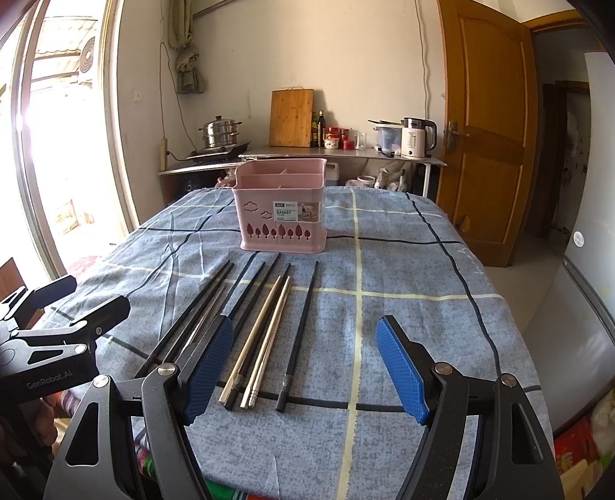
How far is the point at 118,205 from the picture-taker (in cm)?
123.9

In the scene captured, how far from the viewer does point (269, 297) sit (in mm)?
308

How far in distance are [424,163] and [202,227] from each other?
1.185 meters

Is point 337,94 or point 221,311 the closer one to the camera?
point 221,311

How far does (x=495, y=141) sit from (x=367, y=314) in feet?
5.220

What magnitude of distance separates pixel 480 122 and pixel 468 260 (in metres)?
1.325

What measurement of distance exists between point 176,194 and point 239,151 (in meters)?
0.592

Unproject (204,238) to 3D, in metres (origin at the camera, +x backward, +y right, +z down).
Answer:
(-0.458, -0.205, -0.024)

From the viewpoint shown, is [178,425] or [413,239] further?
[413,239]

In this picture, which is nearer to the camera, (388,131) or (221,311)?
(221,311)

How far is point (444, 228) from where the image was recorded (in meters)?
0.476

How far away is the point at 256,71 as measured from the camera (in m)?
1.458

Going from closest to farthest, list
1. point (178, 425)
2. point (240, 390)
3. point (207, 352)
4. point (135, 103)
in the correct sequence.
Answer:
point (178, 425) < point (207, 352) < point (240, 390) < point (135, 103)

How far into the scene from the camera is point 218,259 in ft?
1.281

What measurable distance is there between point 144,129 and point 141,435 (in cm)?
171.7

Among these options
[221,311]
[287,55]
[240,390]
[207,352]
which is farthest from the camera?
[287,55]

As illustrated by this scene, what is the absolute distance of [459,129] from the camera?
113.8cm

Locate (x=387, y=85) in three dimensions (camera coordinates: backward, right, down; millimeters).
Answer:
(-1382, 563, -1155)

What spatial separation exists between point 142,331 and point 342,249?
0.330 m

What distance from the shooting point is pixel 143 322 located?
26.1cm

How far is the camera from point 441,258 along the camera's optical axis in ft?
1.211

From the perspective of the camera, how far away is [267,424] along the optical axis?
166 millimetres

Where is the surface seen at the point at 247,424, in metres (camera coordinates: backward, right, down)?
(-0.164, -0.050, 0.147)
